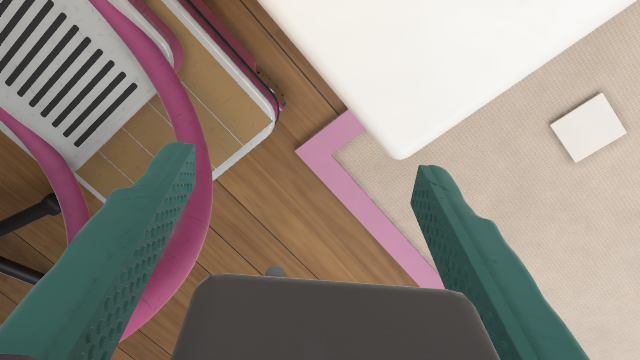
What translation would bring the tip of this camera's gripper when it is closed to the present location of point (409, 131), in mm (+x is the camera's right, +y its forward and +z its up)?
(78, 201, 38)

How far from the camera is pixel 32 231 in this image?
1415 millimetres

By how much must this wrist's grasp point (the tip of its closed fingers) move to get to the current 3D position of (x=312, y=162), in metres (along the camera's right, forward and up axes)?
(-0.015, 1.030, 0.044)

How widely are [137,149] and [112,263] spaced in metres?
1.010

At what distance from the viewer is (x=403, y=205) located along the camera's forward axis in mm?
1242

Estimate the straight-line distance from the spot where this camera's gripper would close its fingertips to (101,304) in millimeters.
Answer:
92

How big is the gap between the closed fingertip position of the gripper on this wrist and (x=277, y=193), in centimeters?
111.5

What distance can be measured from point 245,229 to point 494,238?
4.112 feet

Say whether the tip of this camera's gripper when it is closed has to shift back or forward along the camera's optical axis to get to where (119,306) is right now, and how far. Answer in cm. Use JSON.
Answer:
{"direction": "back", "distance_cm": 7.0}

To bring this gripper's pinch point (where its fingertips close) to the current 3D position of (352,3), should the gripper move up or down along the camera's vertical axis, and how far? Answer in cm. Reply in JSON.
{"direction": "up", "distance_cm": 12.6}

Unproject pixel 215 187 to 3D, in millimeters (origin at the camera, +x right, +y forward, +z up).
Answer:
(-296, 1285, -21)

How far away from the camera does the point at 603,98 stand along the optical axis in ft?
3.452

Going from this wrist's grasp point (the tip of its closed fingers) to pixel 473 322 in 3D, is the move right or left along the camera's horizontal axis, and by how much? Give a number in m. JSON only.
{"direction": "right", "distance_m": 0.021}

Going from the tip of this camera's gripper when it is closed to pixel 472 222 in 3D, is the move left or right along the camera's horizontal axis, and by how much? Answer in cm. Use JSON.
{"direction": "right", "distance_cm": 4.9}

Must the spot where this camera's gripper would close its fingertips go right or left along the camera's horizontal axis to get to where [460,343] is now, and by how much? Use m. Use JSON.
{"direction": "right", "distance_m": 0.019}

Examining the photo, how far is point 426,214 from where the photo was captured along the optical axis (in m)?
0.152

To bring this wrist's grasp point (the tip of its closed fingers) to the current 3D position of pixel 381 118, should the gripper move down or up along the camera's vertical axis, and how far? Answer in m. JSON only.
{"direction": "up", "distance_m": 0.048}

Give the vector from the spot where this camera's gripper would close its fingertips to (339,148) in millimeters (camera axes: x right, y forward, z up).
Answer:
(55, 1005, 79)

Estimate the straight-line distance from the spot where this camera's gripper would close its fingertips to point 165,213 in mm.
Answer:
56

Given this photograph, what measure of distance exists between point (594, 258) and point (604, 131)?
39.0 cm
